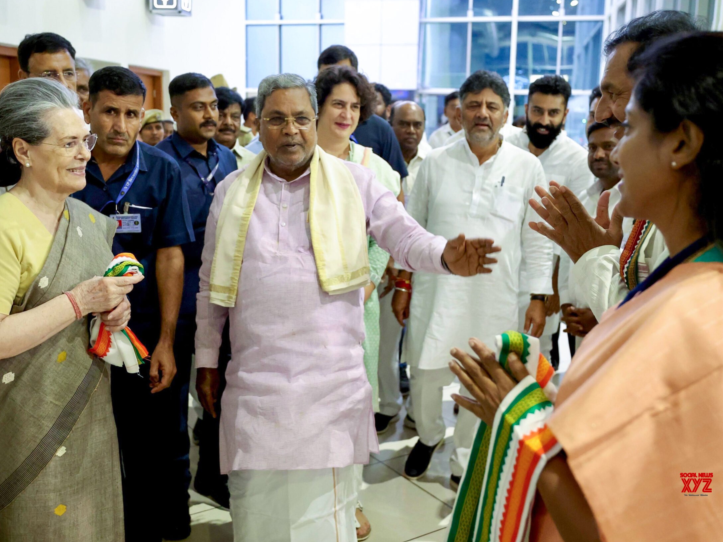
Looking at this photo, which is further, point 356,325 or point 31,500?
point 356,325

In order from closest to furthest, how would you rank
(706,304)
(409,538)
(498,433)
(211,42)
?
1. (706,304)
2. (498,433)
3. (409,538)
4. (211,42)

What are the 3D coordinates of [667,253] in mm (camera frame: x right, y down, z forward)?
(616, -36, 1338)

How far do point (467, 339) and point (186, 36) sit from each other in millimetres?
8844

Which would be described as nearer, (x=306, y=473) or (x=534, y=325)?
(x=306, y=473)

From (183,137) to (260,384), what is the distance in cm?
153

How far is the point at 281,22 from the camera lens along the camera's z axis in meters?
14.3

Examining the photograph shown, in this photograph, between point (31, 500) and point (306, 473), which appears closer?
point (31, 500)

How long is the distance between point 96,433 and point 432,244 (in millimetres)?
1116

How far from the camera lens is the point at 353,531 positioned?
2222 millimetres

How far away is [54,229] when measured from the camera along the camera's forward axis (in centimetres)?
185

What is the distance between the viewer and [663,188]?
1029 mm

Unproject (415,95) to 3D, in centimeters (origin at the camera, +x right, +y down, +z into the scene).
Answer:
(109, -353, 1353)

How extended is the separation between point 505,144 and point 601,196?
4.38ft

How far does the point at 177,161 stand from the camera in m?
3.05

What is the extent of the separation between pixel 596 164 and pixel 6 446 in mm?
2843

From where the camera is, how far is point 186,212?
7.91 ft

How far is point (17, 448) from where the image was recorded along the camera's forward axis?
176cm

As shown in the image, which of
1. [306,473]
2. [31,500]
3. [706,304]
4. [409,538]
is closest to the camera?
[706,304]

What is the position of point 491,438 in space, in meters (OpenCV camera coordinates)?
(0.22, 0.29, 1.15)

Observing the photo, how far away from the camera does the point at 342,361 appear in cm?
210

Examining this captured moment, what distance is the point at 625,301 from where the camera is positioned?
1.12 metres

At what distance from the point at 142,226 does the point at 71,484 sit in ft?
2.90
